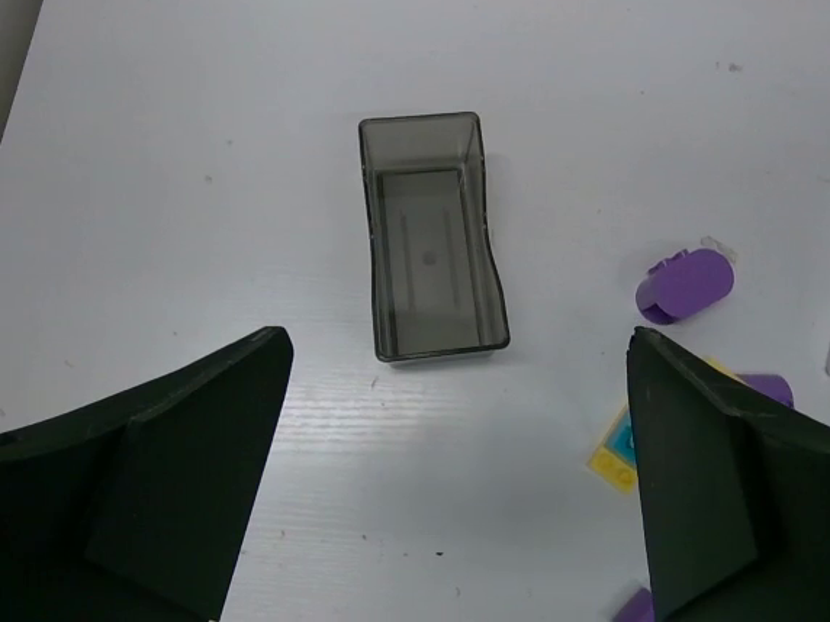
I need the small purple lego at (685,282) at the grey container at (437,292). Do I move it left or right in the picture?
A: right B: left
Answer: B
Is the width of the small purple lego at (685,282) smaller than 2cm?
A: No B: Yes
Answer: A
